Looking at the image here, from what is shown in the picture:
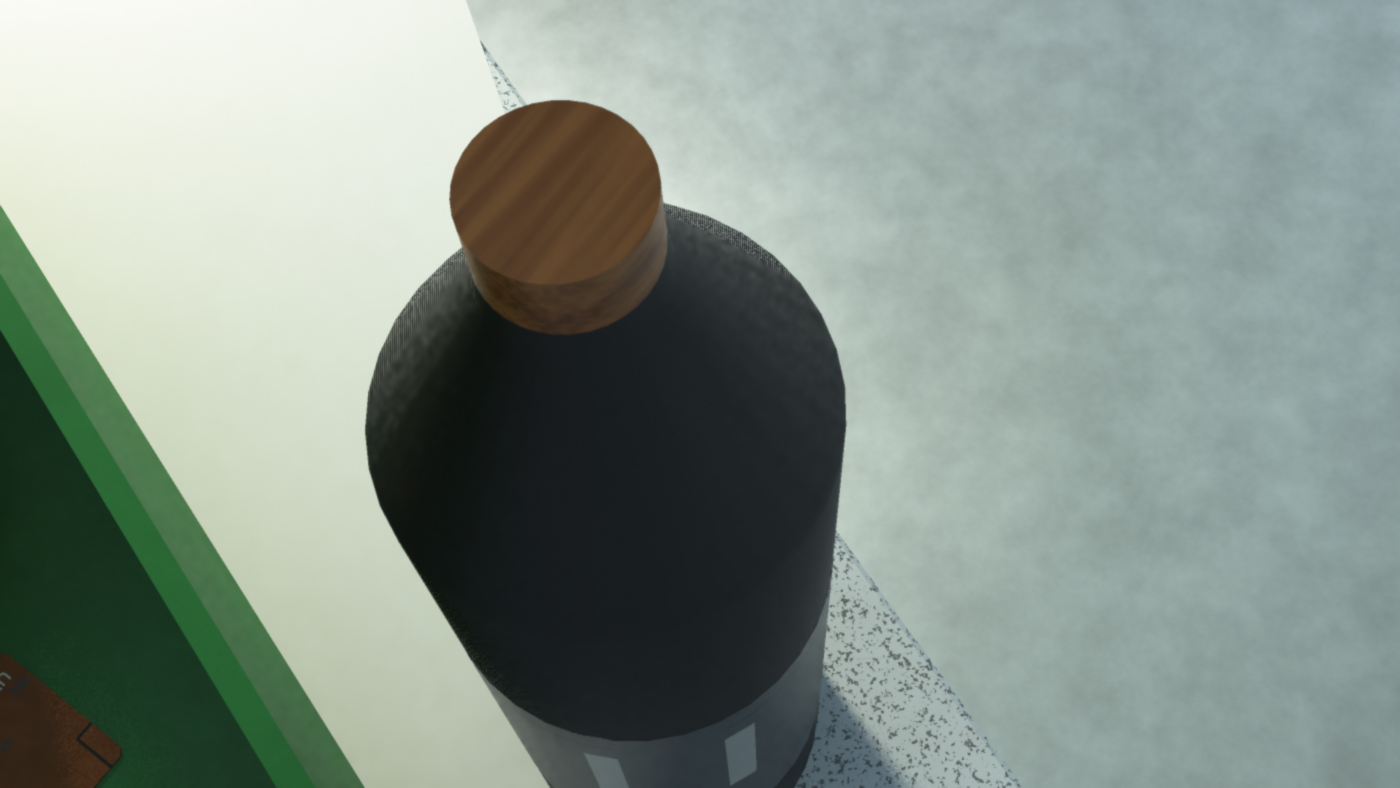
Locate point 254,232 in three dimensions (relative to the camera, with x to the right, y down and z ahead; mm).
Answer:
(-154, -56, 602)

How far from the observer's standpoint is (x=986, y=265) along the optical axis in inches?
60.96

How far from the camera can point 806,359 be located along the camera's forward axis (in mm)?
304

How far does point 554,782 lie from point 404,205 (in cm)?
22.8

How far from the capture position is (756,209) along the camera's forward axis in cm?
158.0

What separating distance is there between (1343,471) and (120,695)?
1.170m

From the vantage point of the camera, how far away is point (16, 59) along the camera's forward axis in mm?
635

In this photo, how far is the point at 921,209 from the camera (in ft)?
5.163

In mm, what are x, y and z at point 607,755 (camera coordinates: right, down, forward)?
(-21, 80, 386)

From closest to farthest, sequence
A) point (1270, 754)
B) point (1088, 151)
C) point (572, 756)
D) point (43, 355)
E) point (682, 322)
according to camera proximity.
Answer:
point (682, 322)
point (572, 756)
point (43, 355)
point (1270, 754)
point (1088, 151)

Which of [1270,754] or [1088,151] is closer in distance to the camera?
[1270,754]

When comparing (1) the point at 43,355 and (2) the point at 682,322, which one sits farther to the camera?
(1) the point at 43,355

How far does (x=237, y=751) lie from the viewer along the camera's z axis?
52.6cm

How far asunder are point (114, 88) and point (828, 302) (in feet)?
3.177

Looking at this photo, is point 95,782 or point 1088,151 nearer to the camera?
point 95,782

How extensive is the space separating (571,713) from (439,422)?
93 millimetres

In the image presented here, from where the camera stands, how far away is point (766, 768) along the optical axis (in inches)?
17.62

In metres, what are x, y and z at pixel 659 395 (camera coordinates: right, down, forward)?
(-0.006, 0.000, 0.270)

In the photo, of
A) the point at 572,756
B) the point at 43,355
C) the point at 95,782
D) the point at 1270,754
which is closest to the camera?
the point at 572,756

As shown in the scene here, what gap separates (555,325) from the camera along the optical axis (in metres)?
0.251

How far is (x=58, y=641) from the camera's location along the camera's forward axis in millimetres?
543

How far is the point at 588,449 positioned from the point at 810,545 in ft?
0.196

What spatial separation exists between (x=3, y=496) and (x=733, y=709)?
1.001 ft
